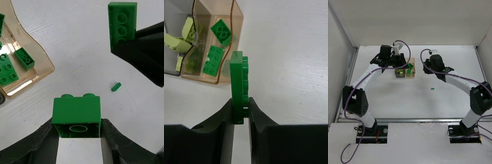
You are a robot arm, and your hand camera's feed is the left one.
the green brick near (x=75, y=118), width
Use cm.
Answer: Looks like 3.3 cm.
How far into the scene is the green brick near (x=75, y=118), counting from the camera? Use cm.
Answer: I'd say 12.3 cm.
